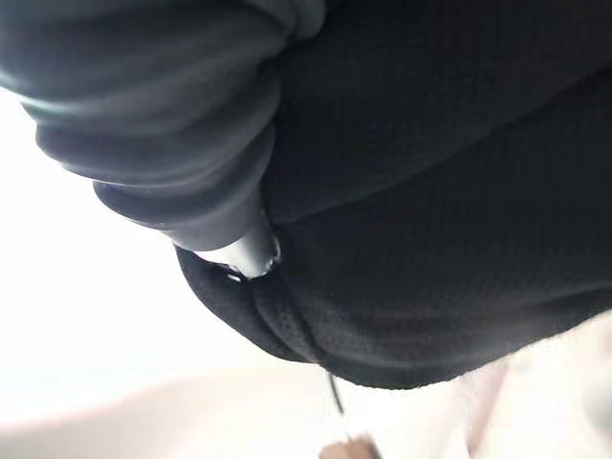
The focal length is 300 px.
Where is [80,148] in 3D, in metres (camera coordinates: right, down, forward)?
(-0.042, -0.018, 0.058)

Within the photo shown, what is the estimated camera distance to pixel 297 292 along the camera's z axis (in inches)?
3.35

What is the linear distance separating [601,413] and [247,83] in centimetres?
50.0

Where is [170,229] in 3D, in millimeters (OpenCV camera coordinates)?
(-29, -3, 70)

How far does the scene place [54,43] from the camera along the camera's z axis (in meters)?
0.04

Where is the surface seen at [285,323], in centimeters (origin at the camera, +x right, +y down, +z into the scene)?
(-0.3, 2.4, 8.8)

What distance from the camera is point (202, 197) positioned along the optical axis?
0.213ft

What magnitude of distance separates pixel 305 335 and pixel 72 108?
0.248ft

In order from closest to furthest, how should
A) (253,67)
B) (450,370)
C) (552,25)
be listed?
(552,25)
(253,67)
(450,370)

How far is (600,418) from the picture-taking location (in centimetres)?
33.1

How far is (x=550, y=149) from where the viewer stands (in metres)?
0.05

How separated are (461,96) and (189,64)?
0.138 feet

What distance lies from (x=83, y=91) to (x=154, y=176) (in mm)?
17

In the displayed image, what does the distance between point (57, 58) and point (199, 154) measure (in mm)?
24

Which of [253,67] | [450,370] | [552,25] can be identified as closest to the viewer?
[552,25]

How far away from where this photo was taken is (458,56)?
0.139 feet

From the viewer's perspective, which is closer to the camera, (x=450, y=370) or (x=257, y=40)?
(x=257, y=40)

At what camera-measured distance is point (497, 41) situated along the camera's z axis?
4.0cm

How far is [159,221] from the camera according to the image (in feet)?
0.22

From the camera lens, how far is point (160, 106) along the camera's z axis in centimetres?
4.9

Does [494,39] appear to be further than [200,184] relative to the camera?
No

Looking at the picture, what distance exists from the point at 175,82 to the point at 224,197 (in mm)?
24
